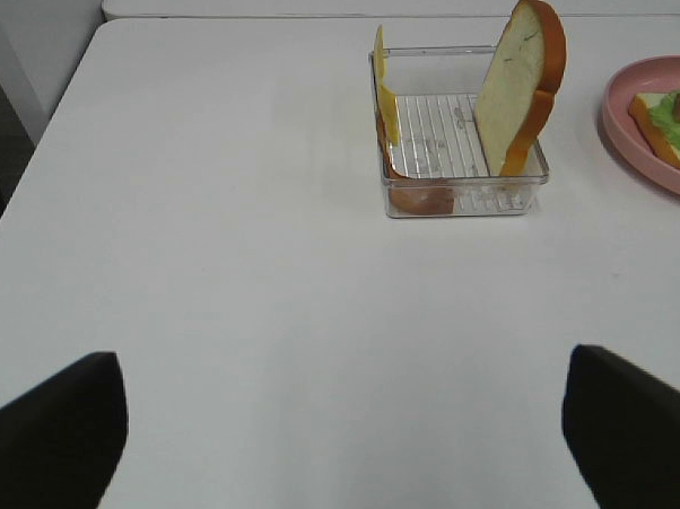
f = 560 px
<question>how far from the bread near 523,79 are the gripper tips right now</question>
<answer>About 391mm from the bread near 523,79.</answer>
